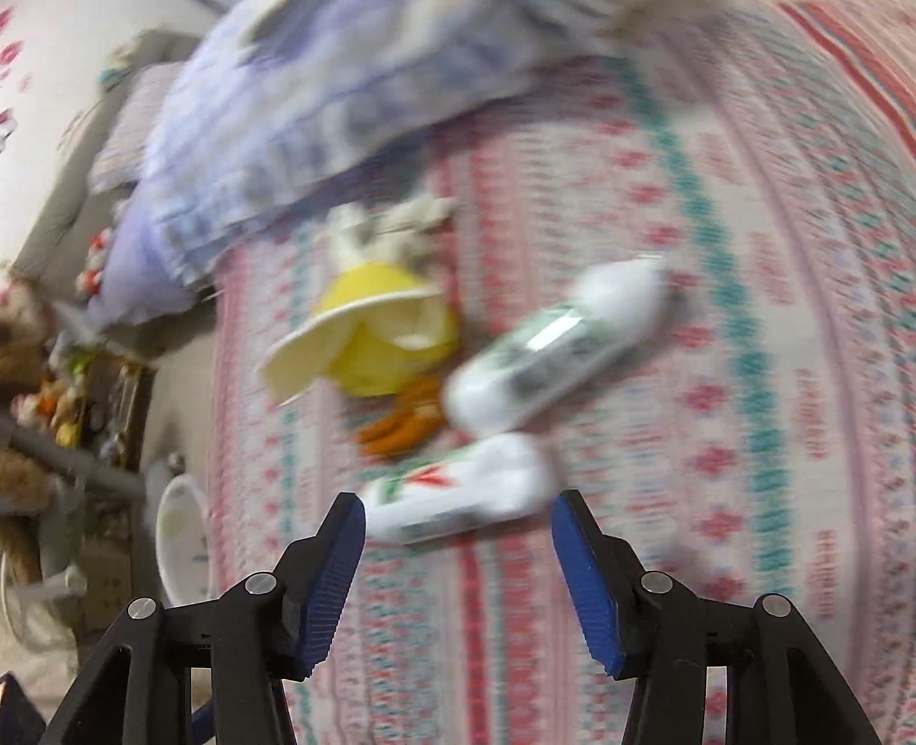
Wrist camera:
<question>Where in the image can you see the rumpled blue-and-white blanket?</question>
<answer>321,98</answer>
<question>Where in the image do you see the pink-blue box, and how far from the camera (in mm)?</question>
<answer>Pink-blue box not found.</answer>
